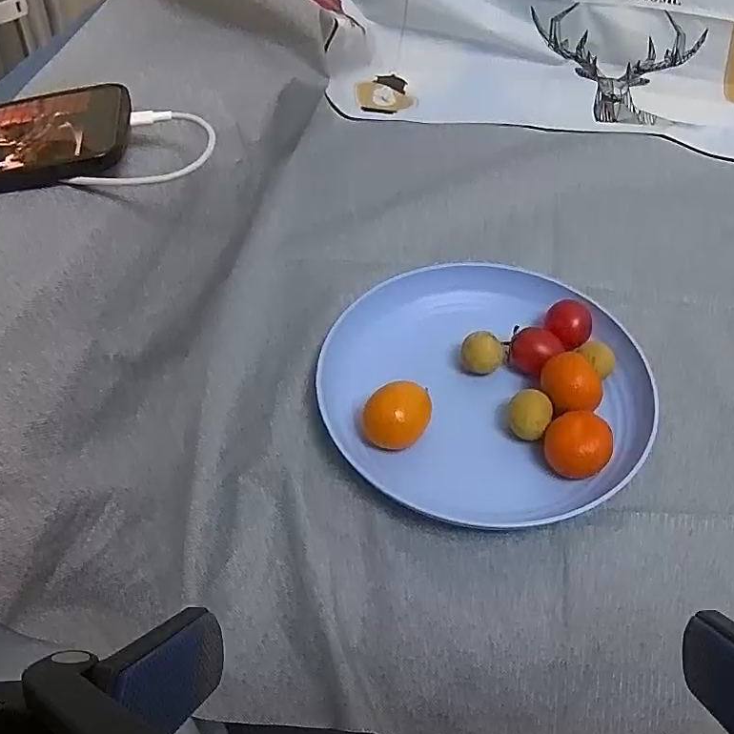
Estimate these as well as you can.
Input: What's the orange @ 581,441's width? Round it. Tell me briefly.
Output: 4 centimetres
Input: 45 centimetres of clearance, enough for the blue plate? Answer yes or no.
Output: Yes
Input: Give the depth of the blue plate relative to the camera. Round it. Tell me briefly.
Output: Depth: 38 centimetres.
Input: Which is nearest the camera out of the yellow round fruit @ 527,407 and the grey cloth @ 50,403? Tell me briefly.
Output: The grey cloth is closer to the camera.
Input: Using depth, how far is the orange @ 581,441 from the grey cloth @ 50,403? Round it. Tell me briefly.
Output: That's roughly 26 centimetres.
